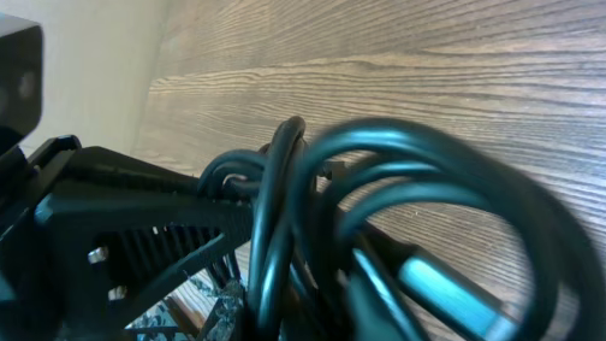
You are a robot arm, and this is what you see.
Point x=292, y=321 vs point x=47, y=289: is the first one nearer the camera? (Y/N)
Y
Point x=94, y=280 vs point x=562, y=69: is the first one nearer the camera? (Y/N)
Y
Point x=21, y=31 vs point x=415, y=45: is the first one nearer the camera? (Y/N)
Y
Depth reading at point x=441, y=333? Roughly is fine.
29 centimetres
